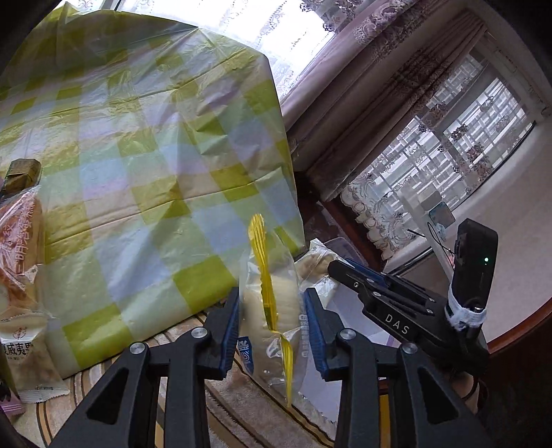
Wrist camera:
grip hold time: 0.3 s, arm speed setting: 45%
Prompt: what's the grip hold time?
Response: the grip hold time is 0.3 s.

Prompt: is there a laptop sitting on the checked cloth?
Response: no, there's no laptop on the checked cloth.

Prompt: Can you tell how far the yellow seal strip seen at 267,300 is from the camera? Answer in inches. Round it. Write numbers in words.
Response: Four inches.

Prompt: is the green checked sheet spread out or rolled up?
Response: spread out

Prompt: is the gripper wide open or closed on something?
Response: closed on something

Prompt: What is the distance between the spot at pixel 410,114 and the yellow seal strip seen at 267,300, measured point to point? Answer in inches. Round it. Write numbers in words.
Response: Sixty-one inches.

Prompt: Looking from the camera, how much further away is the green-checked plastic cloth seen at 155,155 than the spot at pixel 105,190? Answer in inches. Round it. Write numbers in words.
Response: Two inches.

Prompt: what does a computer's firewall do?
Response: filters network traffic

